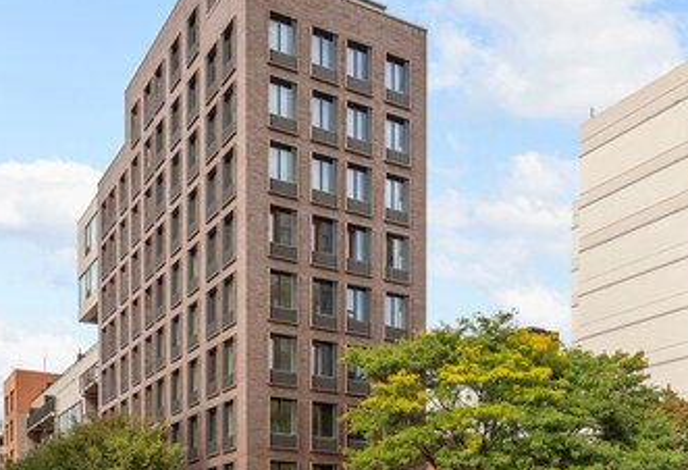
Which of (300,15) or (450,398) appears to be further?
(300,15)

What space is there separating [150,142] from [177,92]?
801cm

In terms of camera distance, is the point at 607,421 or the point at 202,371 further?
the point at 202,371

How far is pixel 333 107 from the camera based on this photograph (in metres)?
62.1

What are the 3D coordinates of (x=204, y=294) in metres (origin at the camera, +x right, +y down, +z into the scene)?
(-7.77, 3.30, 64.25)

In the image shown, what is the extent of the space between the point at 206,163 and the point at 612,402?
26.9 m

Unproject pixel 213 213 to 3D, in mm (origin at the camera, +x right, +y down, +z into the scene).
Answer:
(-7257, -1212, 63930)

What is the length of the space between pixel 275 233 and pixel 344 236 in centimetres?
393

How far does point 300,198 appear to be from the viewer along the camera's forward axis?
59.9m

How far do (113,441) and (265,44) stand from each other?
71.3 ft

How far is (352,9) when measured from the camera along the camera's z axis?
6352cm

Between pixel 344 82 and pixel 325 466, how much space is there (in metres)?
20.4

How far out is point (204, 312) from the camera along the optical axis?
6409cm

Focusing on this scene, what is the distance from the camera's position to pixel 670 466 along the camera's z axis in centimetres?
4894

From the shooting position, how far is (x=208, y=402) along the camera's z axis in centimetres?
6214

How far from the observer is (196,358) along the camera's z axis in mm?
65410

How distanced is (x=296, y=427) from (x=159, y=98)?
1125 inches

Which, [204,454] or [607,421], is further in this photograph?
[204,454]

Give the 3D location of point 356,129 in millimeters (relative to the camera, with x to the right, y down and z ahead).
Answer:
(650, -5657, 62832)

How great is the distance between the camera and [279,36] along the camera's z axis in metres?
60.6

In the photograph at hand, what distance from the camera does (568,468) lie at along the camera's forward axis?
46094 millimetres
